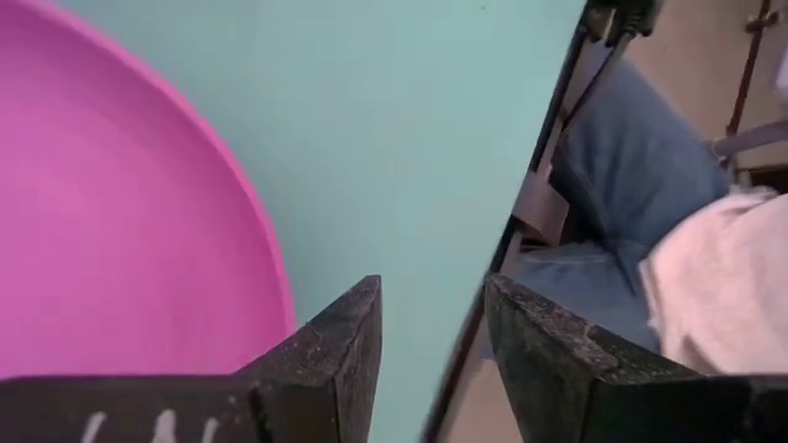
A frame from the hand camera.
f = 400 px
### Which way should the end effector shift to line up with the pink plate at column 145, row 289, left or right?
left

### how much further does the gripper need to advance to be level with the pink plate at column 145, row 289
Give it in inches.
0.4 inches

